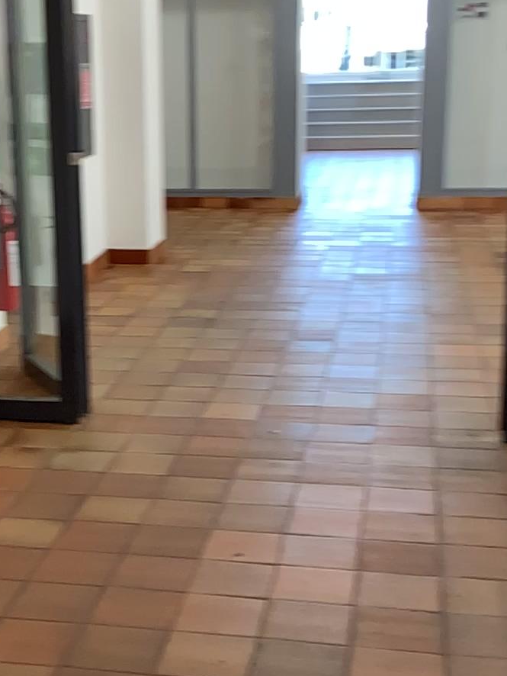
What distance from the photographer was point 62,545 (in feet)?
13.1

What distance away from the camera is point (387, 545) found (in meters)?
3.99

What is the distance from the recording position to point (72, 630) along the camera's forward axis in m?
3.39

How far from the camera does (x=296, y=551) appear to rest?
3.95 meters

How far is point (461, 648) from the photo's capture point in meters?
3.33

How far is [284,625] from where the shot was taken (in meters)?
3.44
